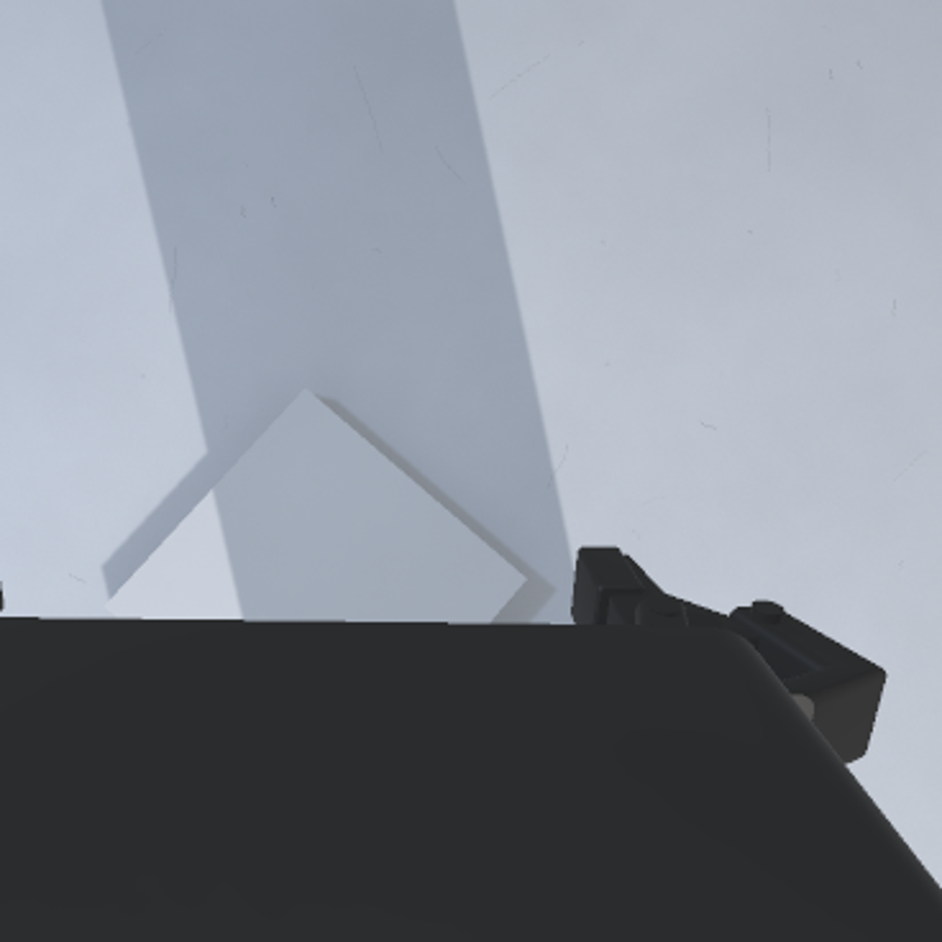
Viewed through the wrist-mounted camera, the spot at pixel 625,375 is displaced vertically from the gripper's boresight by 1.2 cm up.
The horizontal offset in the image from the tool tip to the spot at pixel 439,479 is 3.2 cm right.
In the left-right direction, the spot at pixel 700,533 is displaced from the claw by 10.3 cm right.
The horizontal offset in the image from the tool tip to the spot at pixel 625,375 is 8.5 cm right.
